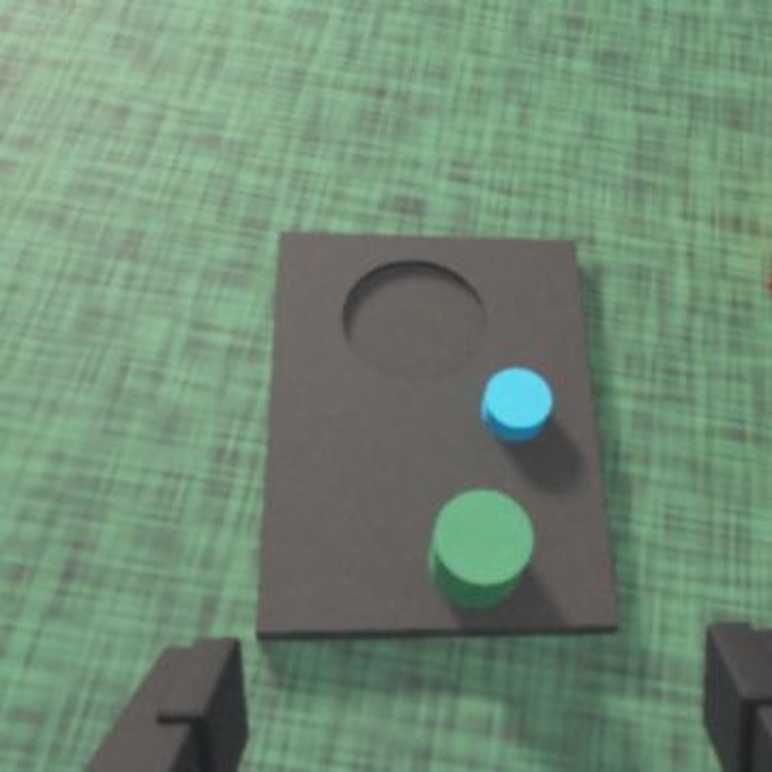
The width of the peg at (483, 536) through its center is 1.1 inches.
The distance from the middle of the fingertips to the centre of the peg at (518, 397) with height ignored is 4.8 inches.
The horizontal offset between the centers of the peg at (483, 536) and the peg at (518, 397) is 2.1 inches.
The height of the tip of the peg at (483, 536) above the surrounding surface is 0.9 inches.
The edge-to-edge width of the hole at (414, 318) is 1.9 inches.
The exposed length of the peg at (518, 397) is 0.4 inches.
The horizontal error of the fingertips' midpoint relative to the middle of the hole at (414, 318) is 6.0 inches.
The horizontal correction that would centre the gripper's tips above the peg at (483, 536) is 2.7 inches.
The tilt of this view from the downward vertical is 29°.
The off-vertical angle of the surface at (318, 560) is 90°.
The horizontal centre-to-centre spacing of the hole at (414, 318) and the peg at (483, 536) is 3.5 inches.
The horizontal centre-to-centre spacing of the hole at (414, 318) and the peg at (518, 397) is 1.9 inches.
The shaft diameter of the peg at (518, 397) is 0.8 inches.
